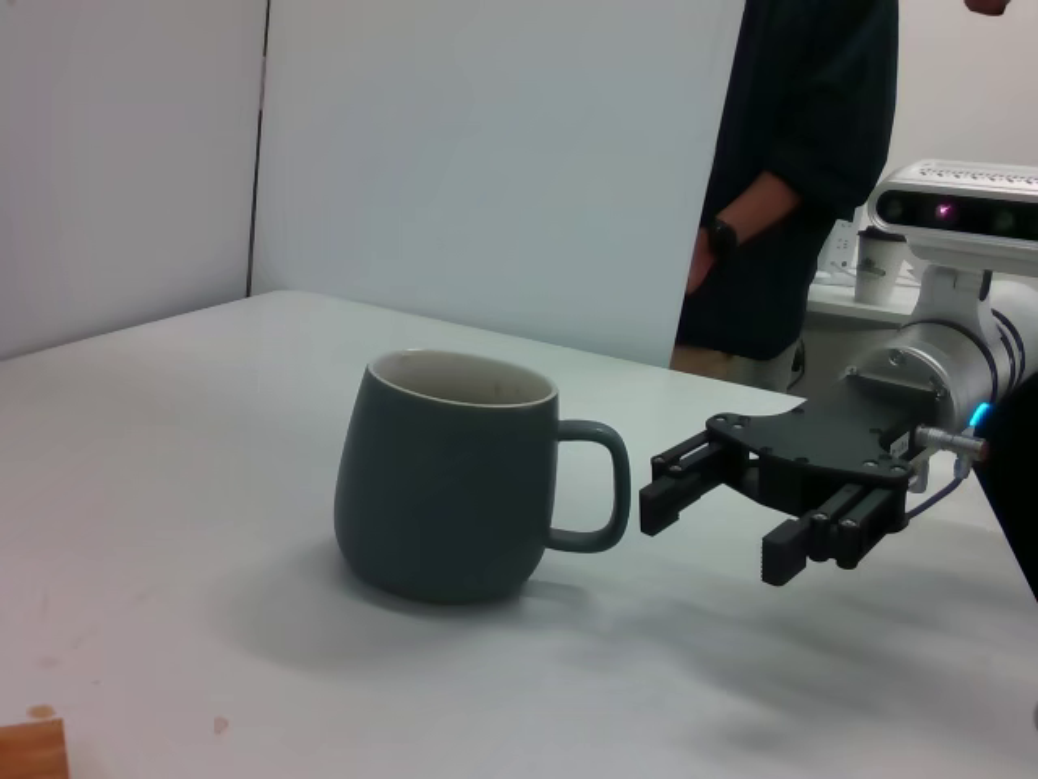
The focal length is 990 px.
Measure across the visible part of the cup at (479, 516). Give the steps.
True span ≈ 10.8 cm
Edges: (465, 605), (505, 363)
Span in pixels = √((505 - 465)² + (605 - 363)²) = 245 px
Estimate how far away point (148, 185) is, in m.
0.728
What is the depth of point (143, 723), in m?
0.312
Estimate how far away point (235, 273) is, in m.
0.876
